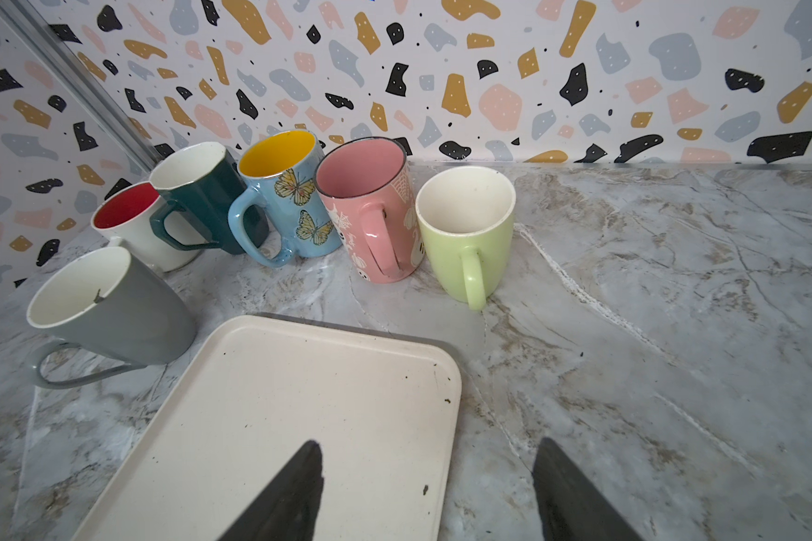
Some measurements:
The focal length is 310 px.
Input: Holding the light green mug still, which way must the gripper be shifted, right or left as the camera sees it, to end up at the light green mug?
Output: right
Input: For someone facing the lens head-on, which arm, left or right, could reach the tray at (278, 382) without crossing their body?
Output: right
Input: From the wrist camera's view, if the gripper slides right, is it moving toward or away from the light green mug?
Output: toward
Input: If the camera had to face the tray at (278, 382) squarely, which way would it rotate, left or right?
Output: left
